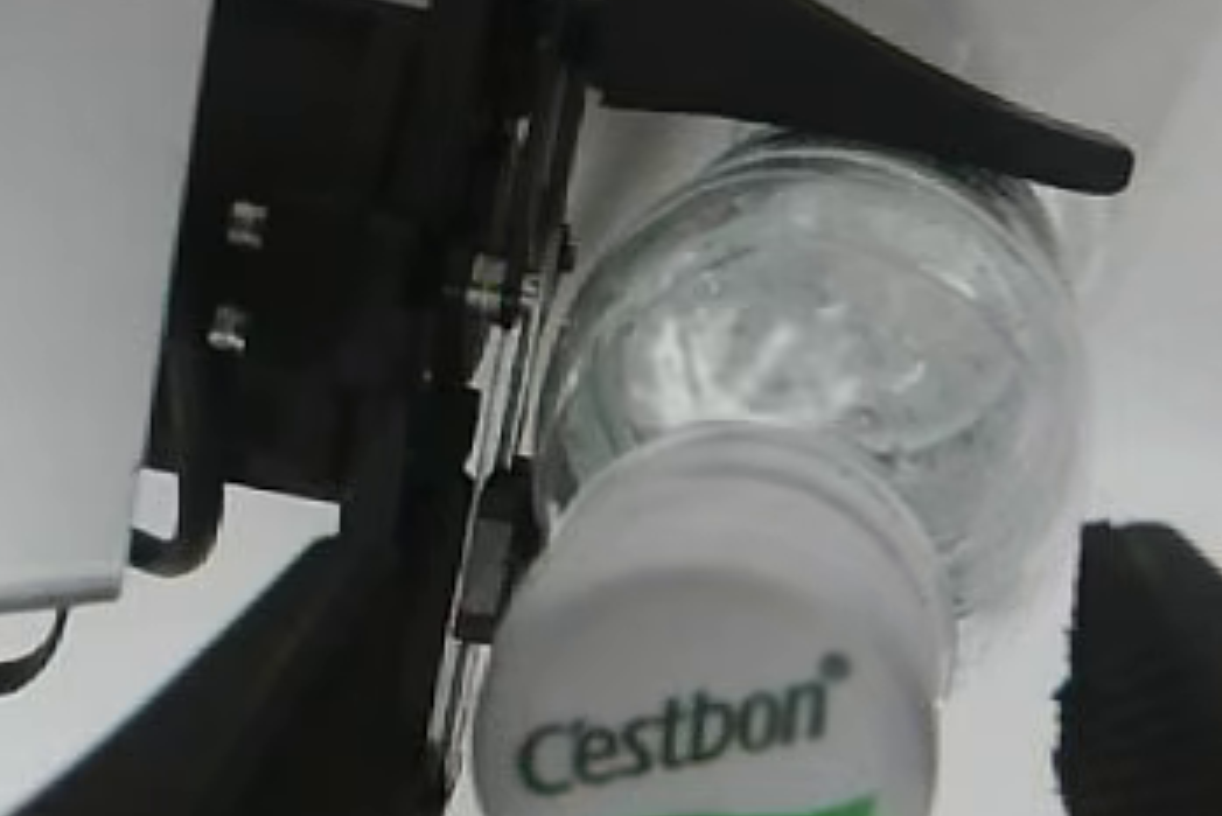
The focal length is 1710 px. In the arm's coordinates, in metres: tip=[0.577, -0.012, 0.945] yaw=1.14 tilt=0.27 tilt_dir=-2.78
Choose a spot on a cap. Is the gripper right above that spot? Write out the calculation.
Cap: at (709, 726)
Going straight down, the gripper lands at: (740, 660)
Offset right in the image ≈ -0.001 m
Offset up in the image ≈ 0.000 m
Image right, in the arm's axes = (cos(yaw), sin(yaw)) = (cos(1.14), sin(1.14)) = (0.418, 0.909)
Image up, in the arm's axes = (-sin(yaw), cos(yaw)) = (-0.909, 0.418)
Move = offset right × image right + offset up × image up = -0.001 × (0.418, 0.909) + 0.000 × (-0.909, 0.418) = (0.000, -0.001) m
Goal = tip + move = (0.577, -0.012) + (0.000, -0.001) = (0.577, -0.013) m
Distance to move = √(0.000² + (-0.001)²) = 0.001 m
Lined up (within 0.02 m)? 0.001 < 0.02, so yes
